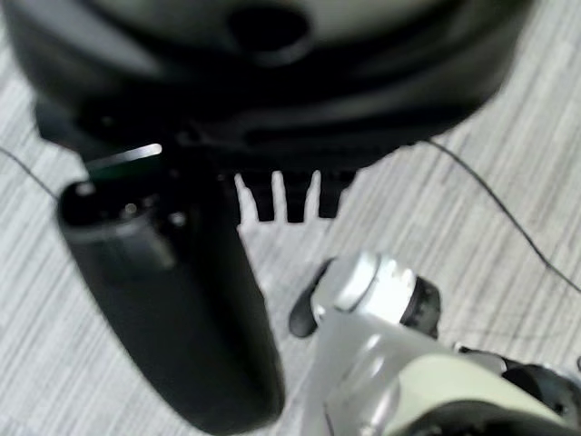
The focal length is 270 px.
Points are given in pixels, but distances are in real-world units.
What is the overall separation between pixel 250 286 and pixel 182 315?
0.065 ft

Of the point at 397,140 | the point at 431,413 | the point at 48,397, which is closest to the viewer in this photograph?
the point at 397,140

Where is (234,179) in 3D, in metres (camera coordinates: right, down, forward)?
(-0.017, -0.015, 0.088)

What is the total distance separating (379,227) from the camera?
0.623 meters

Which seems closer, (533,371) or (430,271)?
(533,371)

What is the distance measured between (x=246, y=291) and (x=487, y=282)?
2.394 feet

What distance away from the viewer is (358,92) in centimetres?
5.0

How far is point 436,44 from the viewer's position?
0.046 metres

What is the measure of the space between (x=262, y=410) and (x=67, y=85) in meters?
0.080

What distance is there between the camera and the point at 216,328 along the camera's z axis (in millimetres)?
55

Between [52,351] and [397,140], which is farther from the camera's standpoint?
[52,351]

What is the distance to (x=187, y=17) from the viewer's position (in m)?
0.042

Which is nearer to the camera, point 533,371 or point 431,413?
point 431,413

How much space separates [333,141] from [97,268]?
0.051 m

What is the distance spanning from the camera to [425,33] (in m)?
0.044

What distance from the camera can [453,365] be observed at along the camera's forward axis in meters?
0.118

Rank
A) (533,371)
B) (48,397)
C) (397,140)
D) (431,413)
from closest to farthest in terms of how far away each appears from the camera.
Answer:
1. (397,140)
2. (431,413)
3. (533,371)
4. (48,397)

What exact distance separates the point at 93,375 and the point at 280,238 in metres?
0.491

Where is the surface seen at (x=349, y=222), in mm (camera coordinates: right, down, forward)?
(139, -12, 624)

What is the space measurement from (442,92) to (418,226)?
24.86 inches

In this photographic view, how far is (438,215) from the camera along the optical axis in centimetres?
62.9

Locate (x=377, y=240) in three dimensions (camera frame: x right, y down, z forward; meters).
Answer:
(0.200, 0.029, 0.621)

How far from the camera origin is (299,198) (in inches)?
5.91
